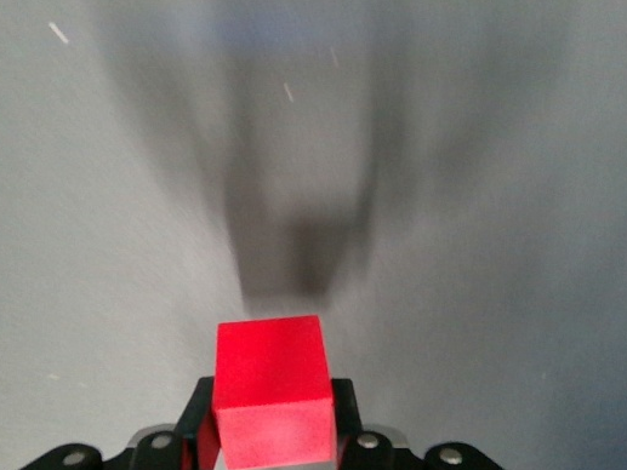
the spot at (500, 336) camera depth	212mm
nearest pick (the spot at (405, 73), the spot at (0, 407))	The spot at (405, 73)
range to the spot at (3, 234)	170mm
